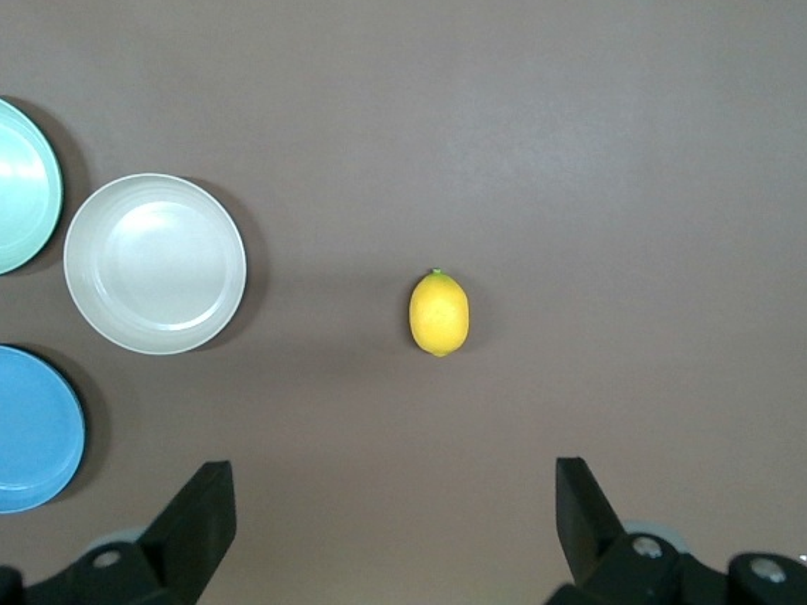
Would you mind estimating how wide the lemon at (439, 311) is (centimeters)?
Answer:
6.0 centimeters
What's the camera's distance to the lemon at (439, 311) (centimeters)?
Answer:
55.5 centimeters
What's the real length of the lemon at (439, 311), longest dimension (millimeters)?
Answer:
90 millimeters
